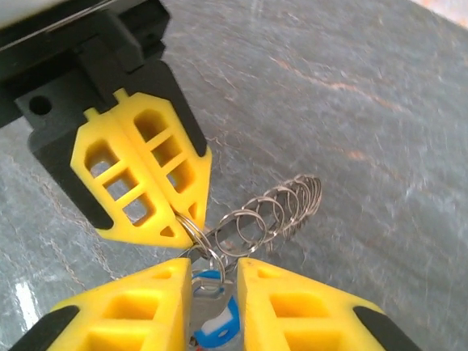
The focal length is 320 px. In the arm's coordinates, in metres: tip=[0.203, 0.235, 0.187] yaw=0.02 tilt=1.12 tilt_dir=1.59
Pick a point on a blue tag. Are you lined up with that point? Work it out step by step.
Blue tag: at (212, 336)
Where the gripper would land, going straight down: (215, 316)
Offset right in the image ≈ -0.001 m
Offset up in the image ≈ -0.006 m
Image right, in the arm's axes = (cos(yaw), sin(yaw)) = (cos(0.02), sin(0.02)) = (1.000, 0.020)
Image up, in the arm's axes = (-sin(yaw), cos(yaw)) = (-0.020, 1.000)
Move = offset right × image right + offset up × image up = -0.001 × (1.000, 0.020) + (-0.006) × (-0.020, 1.000) = (-0.001, -0.006) m
Target = tip + move = (0.203, 0.235) + (-0.001, -0.006) = (0.202, 0.229) m
Distance to move = √((-0.001)² + (-0.006)²) = 0.006 m
Lined up (within 0.02 m)? 0.006 < 0.02, so yes
